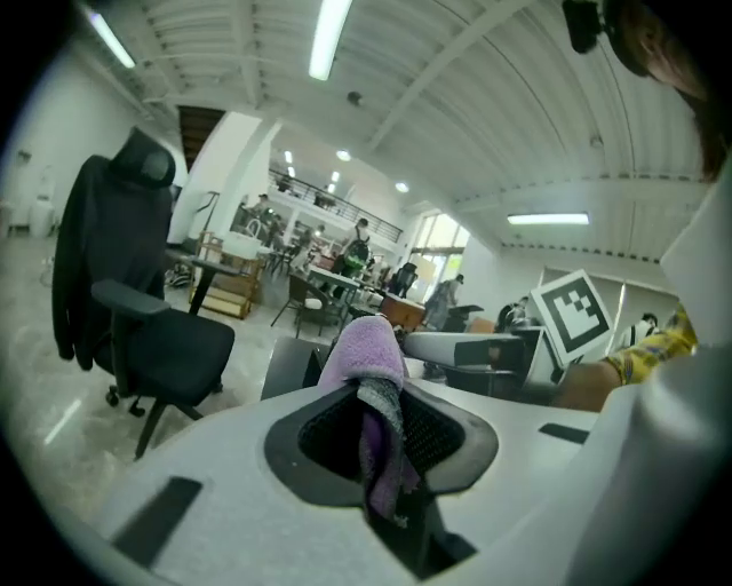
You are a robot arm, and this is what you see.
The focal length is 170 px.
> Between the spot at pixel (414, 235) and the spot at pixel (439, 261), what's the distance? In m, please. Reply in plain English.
A straight line from the spot at pixel (414, 235) to the spot at pixel (439, 261) would be 1.231 m long.
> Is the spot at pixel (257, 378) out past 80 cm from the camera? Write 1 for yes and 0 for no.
1
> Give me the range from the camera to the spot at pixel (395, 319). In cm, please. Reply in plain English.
The spot at pixel (395, 319) lies at roughly 276.5 cm from the camera.
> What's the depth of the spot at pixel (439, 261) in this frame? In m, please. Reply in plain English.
The camera is separated from the spot at pixel (439, 261) by 5.608 m.
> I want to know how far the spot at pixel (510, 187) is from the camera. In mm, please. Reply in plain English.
From the lens, the spot at pixel (510, 187) is about 1898 mm away.
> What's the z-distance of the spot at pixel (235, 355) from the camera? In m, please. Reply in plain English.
The spot at pixel (235, 355) has a depth from the camera of 1.131 m.
